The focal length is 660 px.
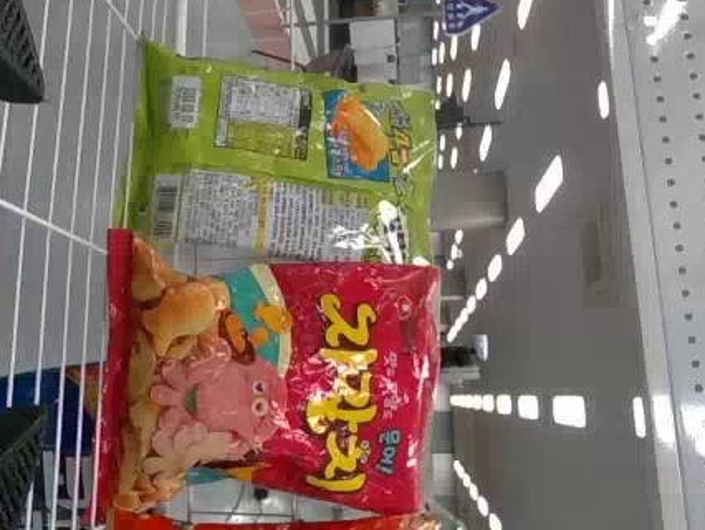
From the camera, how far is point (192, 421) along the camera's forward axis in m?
0.377

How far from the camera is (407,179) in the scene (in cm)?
48.2

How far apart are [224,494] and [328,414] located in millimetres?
83

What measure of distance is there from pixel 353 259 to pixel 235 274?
0.085m

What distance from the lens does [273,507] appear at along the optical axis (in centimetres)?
41.6

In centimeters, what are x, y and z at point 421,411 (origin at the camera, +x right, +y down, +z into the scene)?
(4.7, 10.1, 45.9)

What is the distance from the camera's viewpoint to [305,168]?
0.449 meters

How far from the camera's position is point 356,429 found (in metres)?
0.421

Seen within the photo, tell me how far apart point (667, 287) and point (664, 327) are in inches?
1.09

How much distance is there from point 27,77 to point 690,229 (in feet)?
1.485

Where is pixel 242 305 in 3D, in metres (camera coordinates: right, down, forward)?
(-0.069, 0.025, 0.405)

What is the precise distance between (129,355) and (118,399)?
0.029m

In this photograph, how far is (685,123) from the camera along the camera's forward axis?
483 millimetres

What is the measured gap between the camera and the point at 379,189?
18.40 inches

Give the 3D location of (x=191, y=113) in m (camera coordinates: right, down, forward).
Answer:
(-0.110, -0.103, 0.434)

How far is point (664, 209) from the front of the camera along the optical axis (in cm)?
47.6

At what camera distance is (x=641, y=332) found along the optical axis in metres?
0.462

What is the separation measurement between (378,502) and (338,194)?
0.208m
